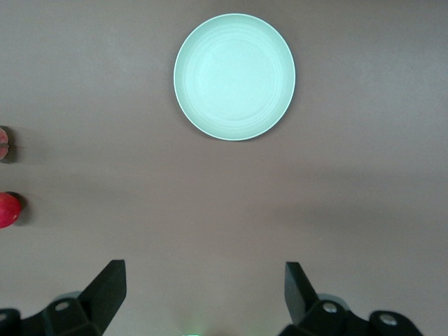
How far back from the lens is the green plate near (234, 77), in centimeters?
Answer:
approx. 52.5 cm
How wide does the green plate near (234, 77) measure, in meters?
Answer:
approx. 0.231 m
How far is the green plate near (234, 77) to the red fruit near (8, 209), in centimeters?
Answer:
approx. 54.3 cm
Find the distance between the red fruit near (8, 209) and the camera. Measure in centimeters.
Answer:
approx. 56.3 cm
